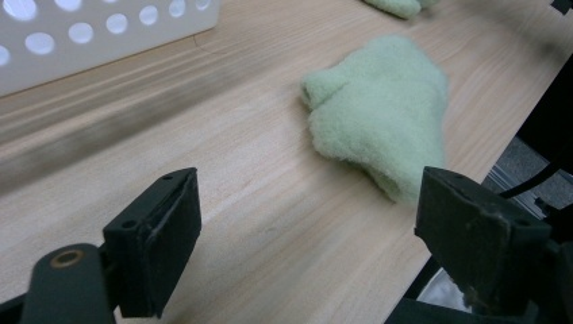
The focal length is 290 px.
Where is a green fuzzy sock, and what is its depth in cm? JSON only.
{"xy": [375, 97], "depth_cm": 14.6}
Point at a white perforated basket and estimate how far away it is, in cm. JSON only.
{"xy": [64, 37], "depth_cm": 11.5}
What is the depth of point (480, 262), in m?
0.068
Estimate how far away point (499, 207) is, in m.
0.068
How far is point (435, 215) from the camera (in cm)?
8.5
